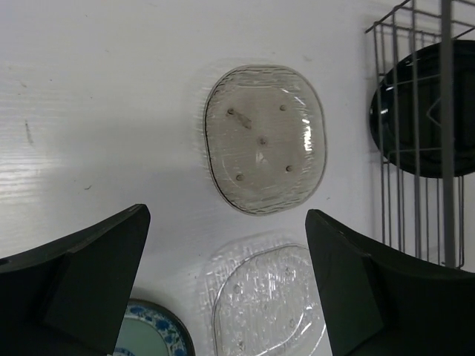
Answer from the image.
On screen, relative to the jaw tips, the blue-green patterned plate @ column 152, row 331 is lower.
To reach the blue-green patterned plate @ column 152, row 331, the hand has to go left.
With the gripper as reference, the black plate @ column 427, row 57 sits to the right.
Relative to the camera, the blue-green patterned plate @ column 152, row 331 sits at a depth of 251 mm.
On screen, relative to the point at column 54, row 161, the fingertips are lower.
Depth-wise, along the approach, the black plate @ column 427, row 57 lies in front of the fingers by 233 mm.
